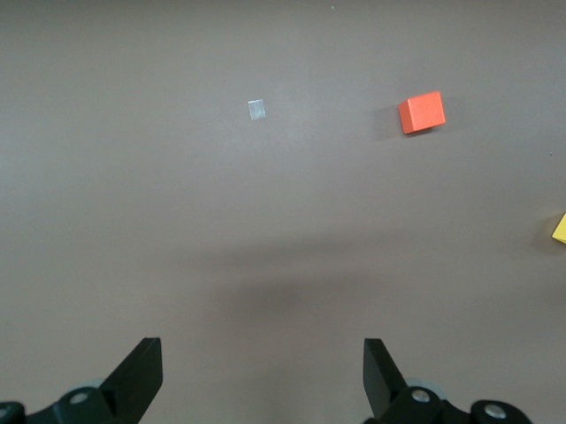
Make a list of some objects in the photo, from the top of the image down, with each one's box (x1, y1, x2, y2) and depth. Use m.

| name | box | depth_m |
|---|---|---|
| orange block | [398, 91, 446, 134] | 0.514 |
| clear tape piece | [248, 99, 266, 120] | 0.556 |

